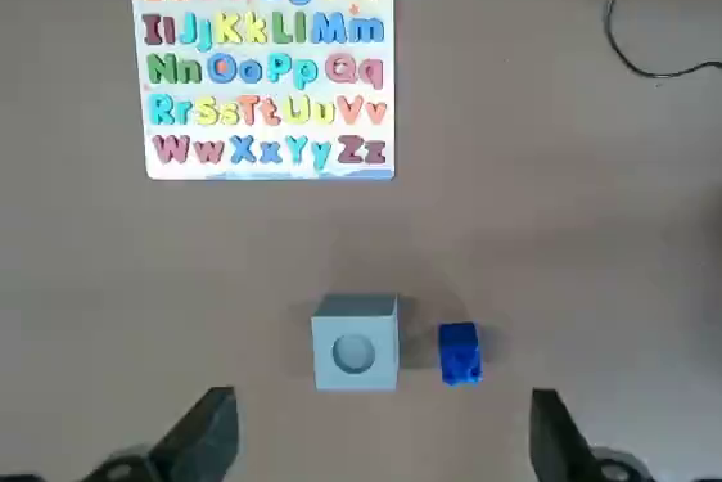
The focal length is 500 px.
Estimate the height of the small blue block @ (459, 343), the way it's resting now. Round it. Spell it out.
eight centimetres
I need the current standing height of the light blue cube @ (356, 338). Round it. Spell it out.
seven centimetres
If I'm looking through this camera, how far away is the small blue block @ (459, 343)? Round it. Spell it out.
fifty-eight centimetres
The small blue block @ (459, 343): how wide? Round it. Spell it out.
four centimetres
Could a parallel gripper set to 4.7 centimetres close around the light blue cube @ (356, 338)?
nope
